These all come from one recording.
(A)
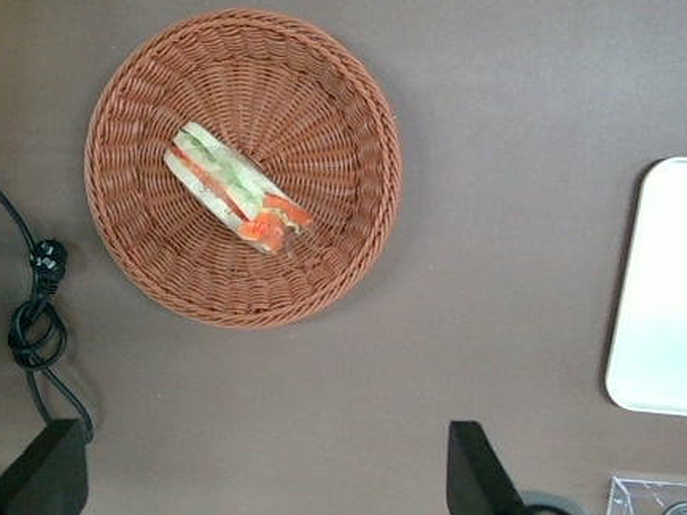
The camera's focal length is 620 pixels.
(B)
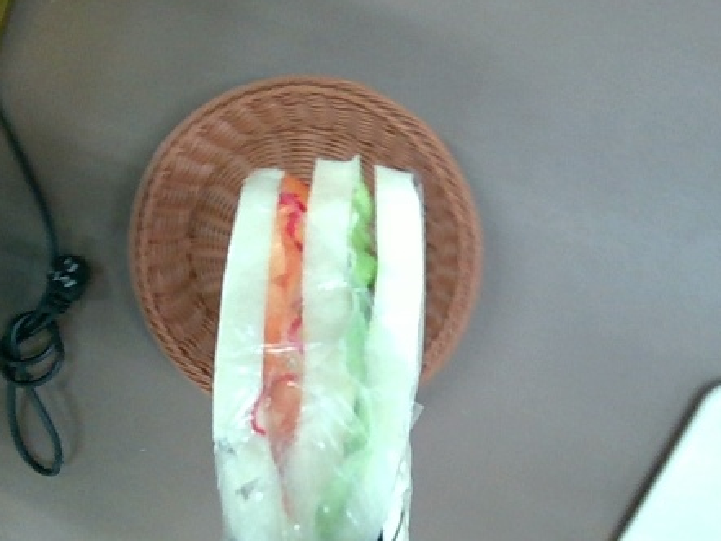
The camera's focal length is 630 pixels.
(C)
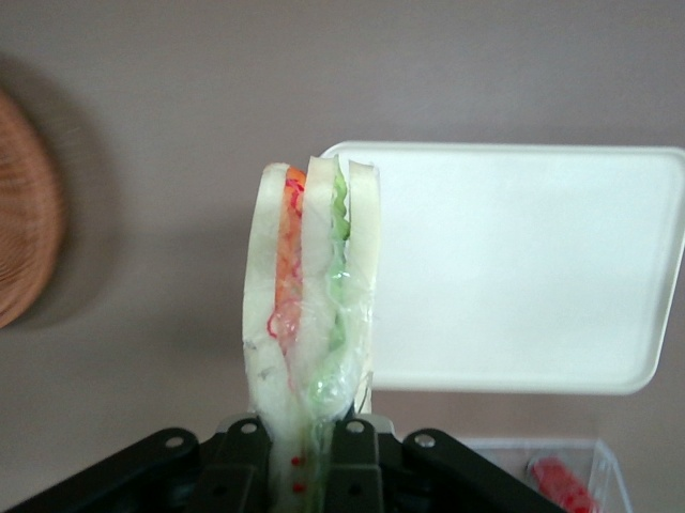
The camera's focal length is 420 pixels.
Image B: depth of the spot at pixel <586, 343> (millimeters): 581
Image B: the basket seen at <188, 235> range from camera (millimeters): 578
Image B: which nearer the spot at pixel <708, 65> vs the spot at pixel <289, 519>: spot at pixel <289, 519>
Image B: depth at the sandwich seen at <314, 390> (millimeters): 132
